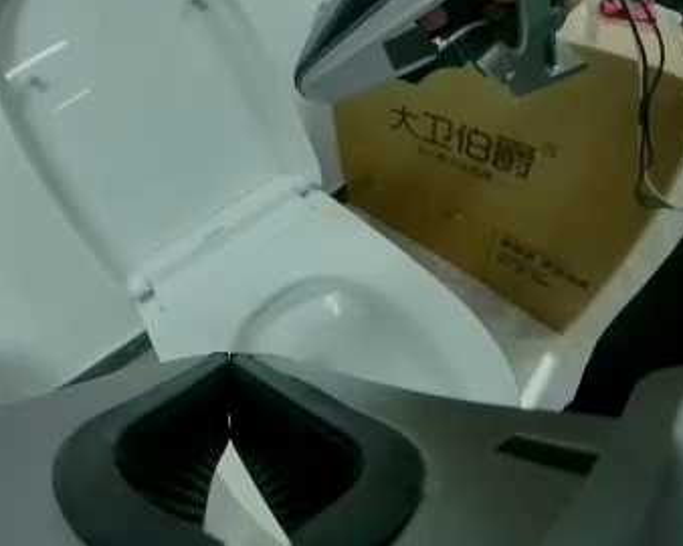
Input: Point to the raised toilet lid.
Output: [136, 92]
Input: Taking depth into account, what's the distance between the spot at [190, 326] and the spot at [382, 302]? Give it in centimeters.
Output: 24.3
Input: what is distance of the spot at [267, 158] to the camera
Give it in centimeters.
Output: 48.2
